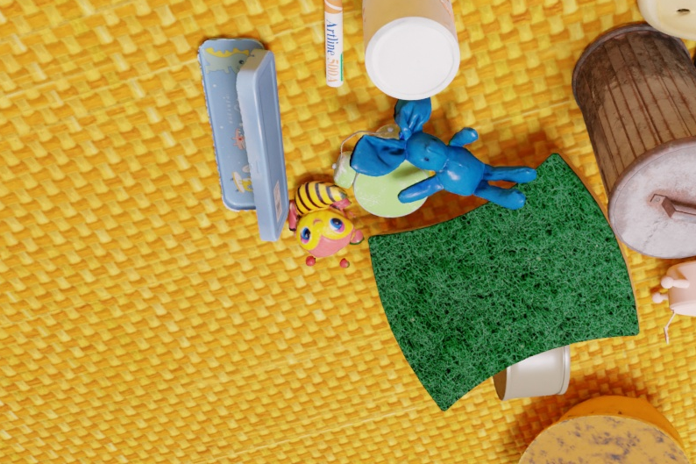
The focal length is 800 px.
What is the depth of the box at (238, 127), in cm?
79.1
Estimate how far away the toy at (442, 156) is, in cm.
78.3
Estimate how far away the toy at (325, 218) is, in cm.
86.7
